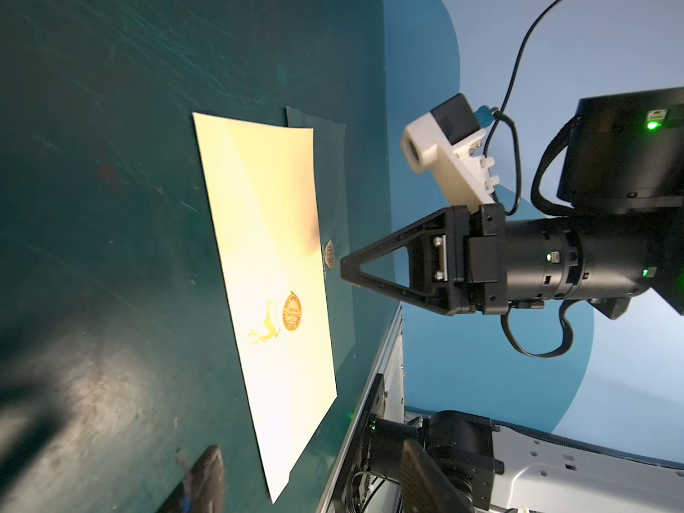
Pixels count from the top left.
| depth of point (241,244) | 16.0 centimetres |
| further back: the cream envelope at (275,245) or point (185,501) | the cream envelope at (275,245) |
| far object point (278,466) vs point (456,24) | point (456,24) |
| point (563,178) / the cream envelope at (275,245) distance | 19.5 centimetres |
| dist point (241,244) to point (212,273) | 2.6 centimetres |
